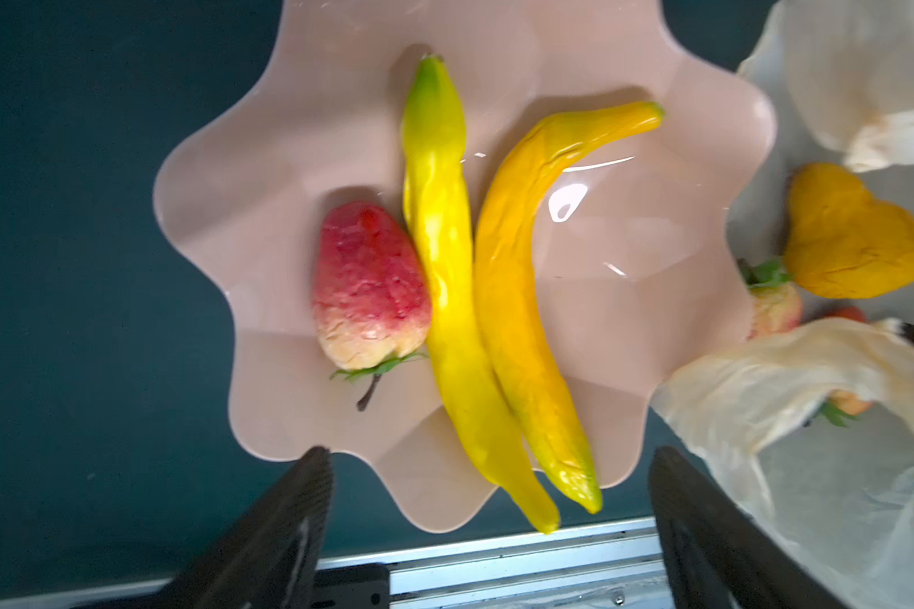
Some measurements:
Sliding the camera sideways to centre the bag at pixel (893,97), which way should it move, left or right?
1: right 2: left
1

If you stood in front of the camera looking at it, would the bag at pixel (893,97) be on your left?
1: no 2: yes
2

Is the red strawberry at pixel (372,301) in the direction the gripper goes when it moves left in the camera image?
1: yes 2: no
1

